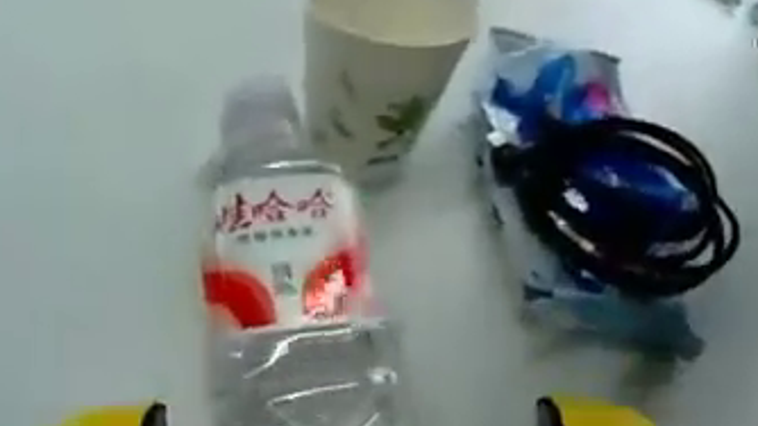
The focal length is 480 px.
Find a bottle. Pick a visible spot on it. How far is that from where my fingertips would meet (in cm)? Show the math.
Where the fingertips would meet: at (326, 389), depth ≈ 12.4 cm
Bottle: at (300, 345), depth ≈ 11.1 cm
Forward = object depth − fingertip depth = 11.1 − 12.4 = -1.3 cm
Right of the fingertips ≈ -0.6 cm
Down from the fingertips ≈ -1.7 cm
Distance = √(forward² + right² + down²) = √((-1.3)² + (-0.6)² + (-1.7)²) = 2.2 cm
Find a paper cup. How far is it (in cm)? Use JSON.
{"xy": [391, 87], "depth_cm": 17.4}
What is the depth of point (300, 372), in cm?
10.8
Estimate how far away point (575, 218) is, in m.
0.196
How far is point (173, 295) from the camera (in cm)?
17.0
